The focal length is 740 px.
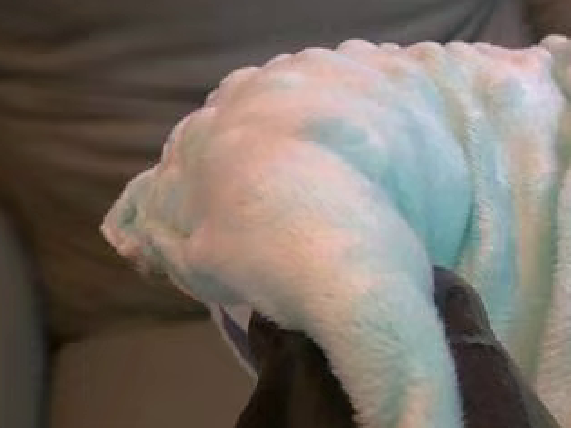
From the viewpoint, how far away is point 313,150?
3.49 inches

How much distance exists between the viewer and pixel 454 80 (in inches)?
5.27

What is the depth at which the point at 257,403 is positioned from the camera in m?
0.067

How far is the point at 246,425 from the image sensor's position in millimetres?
65

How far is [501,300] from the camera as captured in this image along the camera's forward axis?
10.3 centimetres

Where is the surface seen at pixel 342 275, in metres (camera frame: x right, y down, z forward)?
(0.005, 0.006, 0.068)

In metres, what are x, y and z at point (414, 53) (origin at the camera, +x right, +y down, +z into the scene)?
(0.025, -0.031, 0.145)

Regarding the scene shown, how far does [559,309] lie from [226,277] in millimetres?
47

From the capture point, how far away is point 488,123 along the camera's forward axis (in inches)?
5.03

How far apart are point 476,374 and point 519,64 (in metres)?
0.095

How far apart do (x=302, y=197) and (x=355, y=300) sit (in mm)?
16

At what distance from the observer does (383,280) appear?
0.067 meters

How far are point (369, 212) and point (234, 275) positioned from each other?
0.052 ft

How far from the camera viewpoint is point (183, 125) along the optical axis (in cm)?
12.3

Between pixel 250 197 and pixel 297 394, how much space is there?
0.024 m

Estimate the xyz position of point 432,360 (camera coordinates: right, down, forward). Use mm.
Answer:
(13, 13, 64)

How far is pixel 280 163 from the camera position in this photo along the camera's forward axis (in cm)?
8.4
